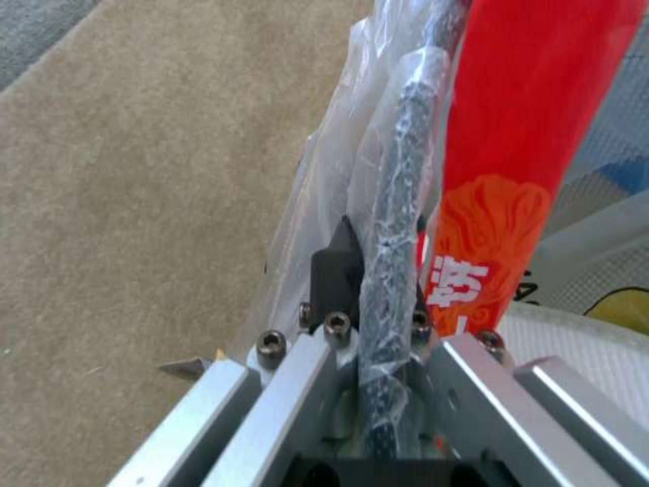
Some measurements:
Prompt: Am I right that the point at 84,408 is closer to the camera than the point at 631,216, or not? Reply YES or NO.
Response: NO.

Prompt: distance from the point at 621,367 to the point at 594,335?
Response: Around 2 centimeters.

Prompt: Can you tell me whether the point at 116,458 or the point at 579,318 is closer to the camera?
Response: The point at 579,318.

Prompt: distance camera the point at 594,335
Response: Around 19 centimeters.

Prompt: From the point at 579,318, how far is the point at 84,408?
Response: Around 44 centimeters.

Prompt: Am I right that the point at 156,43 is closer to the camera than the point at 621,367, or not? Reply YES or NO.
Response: NO.

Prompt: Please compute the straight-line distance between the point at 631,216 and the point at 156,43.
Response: Around 59 centimeters.

